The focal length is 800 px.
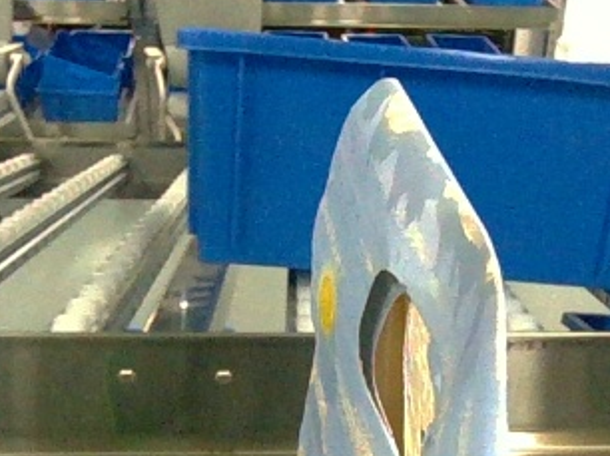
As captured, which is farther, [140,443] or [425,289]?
[140,443]

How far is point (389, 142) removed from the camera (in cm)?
11.2

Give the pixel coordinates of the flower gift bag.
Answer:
(397,307)

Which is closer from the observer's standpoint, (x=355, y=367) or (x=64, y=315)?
(x=355, y=367)

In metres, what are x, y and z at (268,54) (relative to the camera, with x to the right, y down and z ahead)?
(-0.025, -0.120, 0.572)

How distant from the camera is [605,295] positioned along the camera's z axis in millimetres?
660

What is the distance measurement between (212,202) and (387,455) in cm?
51.7

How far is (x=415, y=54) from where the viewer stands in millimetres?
565

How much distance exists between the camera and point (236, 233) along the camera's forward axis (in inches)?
24.21

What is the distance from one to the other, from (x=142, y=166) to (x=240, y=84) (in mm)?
857

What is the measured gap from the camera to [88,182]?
116.6 centimetres

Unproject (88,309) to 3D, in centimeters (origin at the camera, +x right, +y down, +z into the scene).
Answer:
(-16.3, 6.3, 60.4)

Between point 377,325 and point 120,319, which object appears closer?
point 377,325

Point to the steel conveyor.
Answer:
(88, 397)

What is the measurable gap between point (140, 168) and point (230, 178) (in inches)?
32.64

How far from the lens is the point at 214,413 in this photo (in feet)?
1.627

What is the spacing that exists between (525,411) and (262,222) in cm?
24.1

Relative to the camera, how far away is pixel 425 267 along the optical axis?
0.299 feet

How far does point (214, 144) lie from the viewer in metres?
0.599
